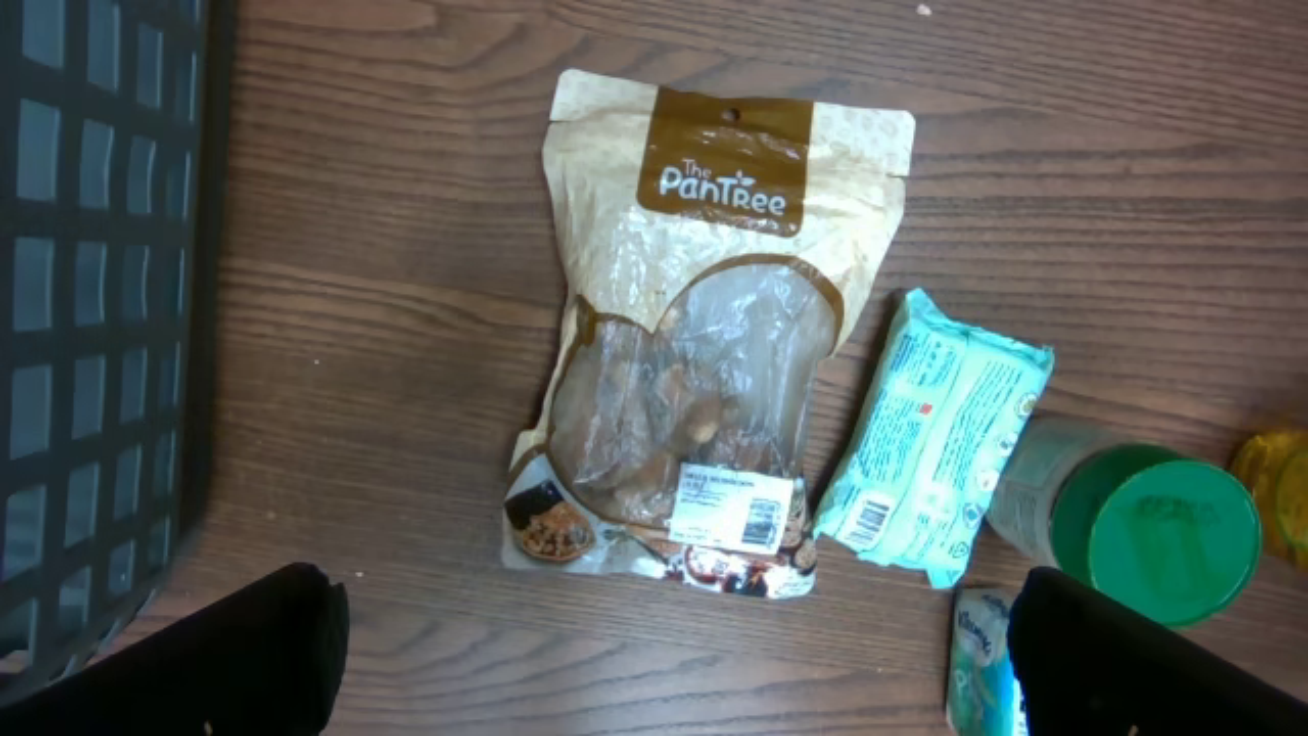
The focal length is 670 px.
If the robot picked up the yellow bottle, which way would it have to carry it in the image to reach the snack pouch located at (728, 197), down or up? up
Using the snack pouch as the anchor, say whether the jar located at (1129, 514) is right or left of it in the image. right
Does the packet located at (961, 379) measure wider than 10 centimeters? nope
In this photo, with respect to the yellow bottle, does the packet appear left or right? left
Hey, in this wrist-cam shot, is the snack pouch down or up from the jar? up
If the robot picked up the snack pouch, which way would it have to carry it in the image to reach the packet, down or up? down
